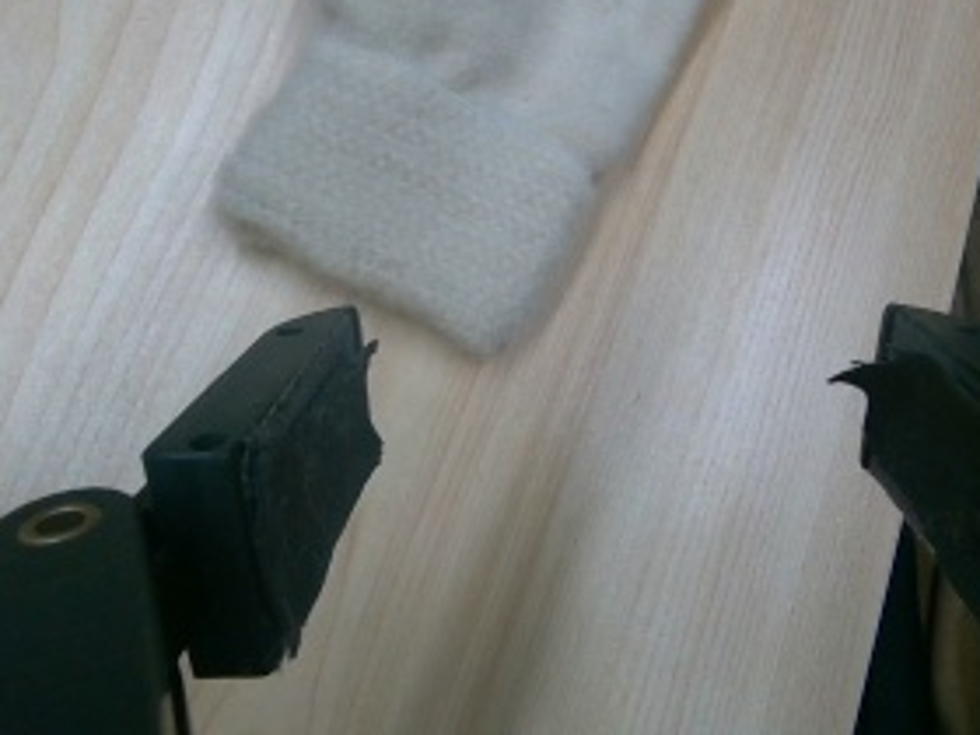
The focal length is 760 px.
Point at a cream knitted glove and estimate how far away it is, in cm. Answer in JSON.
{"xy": [453, 113], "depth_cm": 17.4}
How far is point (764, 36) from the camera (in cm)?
21.2
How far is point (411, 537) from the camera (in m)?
0.17
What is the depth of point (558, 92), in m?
0.19
